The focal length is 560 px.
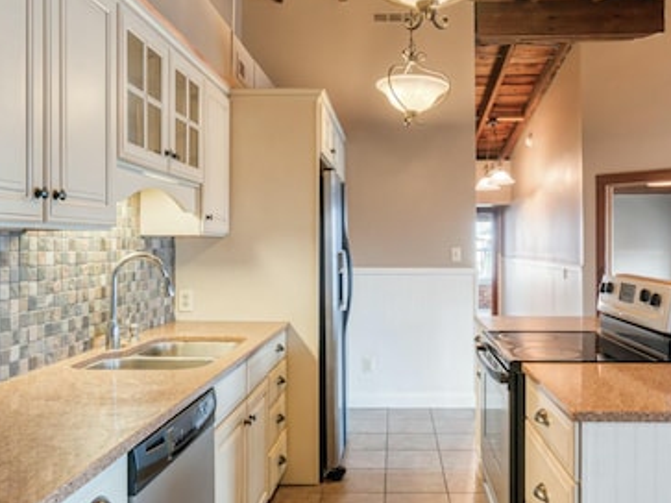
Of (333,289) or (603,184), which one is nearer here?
(333,289)

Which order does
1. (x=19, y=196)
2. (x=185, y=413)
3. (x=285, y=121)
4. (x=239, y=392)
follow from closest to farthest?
(x=19, y=196), (x=185, y=413), (x=239, y=392), (x=285, y=121)

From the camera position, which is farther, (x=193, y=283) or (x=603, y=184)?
(x=603, y=184)

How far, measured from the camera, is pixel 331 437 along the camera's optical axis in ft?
10.3

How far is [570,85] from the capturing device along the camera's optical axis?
17.3ft

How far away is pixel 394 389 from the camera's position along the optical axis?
4380mm

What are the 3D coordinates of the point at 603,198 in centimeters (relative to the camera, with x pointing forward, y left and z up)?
(472, -230, 46)

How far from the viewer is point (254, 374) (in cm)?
239

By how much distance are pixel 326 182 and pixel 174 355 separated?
1.15 metres

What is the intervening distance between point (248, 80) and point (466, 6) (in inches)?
74.3

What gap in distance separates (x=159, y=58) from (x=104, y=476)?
150 cm

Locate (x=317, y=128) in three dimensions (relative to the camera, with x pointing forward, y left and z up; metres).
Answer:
(2.92, 0.09, 0.65)

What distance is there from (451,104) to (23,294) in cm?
337

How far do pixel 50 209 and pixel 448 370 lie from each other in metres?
3.45

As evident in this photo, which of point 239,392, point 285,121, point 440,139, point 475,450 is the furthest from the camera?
point 440,139

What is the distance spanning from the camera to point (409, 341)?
4.37 meters

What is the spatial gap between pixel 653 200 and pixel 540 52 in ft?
6.25

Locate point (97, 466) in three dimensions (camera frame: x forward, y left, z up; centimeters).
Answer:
(113, 46, -42)

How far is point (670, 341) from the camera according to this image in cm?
191

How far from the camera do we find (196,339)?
2.56 m

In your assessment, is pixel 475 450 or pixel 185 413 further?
pixel 475 450

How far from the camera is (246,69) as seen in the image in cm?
361

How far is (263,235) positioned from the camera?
296 centimetres
